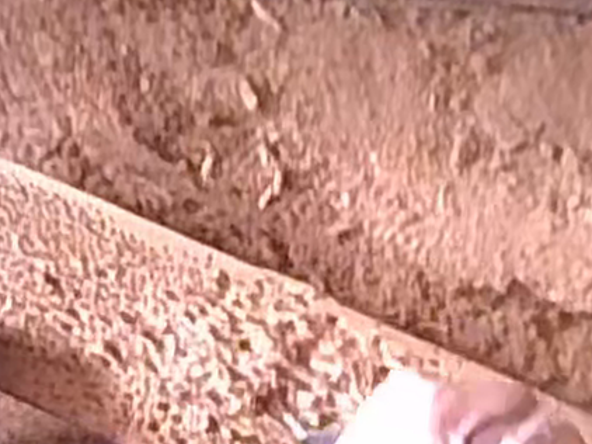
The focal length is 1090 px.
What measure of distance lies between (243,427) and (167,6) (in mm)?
259

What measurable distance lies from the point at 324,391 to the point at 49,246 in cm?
17.4

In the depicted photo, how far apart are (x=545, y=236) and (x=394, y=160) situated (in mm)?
98

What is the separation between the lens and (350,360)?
0.597m

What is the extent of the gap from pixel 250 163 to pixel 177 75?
68mm

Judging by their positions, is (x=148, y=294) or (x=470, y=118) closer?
(x=148, y=294)

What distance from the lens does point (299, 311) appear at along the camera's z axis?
0.604 meters

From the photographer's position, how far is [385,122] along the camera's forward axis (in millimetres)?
668

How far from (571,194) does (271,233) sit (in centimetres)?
17.8

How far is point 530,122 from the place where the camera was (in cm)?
67.9

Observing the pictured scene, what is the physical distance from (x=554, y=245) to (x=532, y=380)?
8.2cm

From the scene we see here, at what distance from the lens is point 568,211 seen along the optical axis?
654mm

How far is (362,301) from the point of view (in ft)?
2.204

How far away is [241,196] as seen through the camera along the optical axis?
664 millimetres

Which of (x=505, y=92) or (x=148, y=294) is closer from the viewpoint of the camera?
(x=148, y=294)

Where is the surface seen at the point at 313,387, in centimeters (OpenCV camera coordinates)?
(1.0, 9.0, 59.3)

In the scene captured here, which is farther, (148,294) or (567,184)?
(567,184)

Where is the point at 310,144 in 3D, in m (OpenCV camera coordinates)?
(0.008, -0.046, 0.664)

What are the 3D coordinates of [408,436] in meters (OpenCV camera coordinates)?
(0.046, 0.087, 0.440)

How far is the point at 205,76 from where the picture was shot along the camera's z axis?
2.161 ft

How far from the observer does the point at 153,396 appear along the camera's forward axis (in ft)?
1.933
